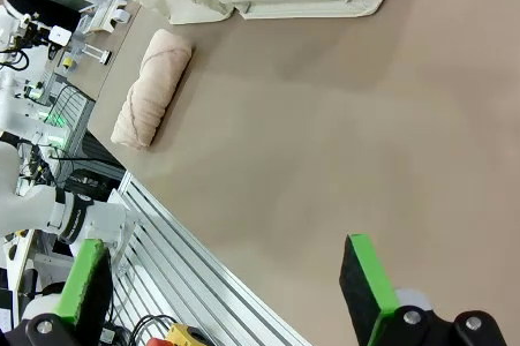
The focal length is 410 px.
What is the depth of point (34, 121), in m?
2.055
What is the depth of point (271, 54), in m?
0.533
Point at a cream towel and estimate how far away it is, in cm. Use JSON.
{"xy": [167, 55], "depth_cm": 68.8}
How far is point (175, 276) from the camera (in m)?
0.803
